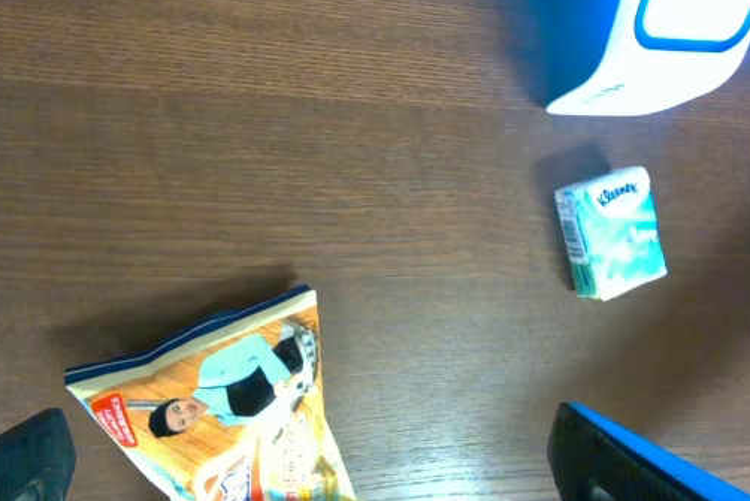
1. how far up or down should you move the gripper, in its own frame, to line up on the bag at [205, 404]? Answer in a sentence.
The TCP, moving up or down in gripper coordinates to center on the bag at [205, 404], needs to go 10.0 centimeters down.
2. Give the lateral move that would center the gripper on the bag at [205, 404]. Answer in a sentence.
I need to move sideways to line up with the bag at [205, 404], and the move is 5.5 centimeters left.
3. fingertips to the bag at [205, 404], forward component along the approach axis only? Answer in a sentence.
The approach-axis offset between the TCP and the bag at [205, 404] is 11.7 centimeters.
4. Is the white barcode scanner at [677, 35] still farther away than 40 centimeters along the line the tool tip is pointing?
No
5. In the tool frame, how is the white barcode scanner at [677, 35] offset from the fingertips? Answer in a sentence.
The TCP reaches the white barcode scanner at [677, 35] after a tool-frame translation of 18.8 centimeters right, 6.8 centimeters up and 20.5 centimeters forward.
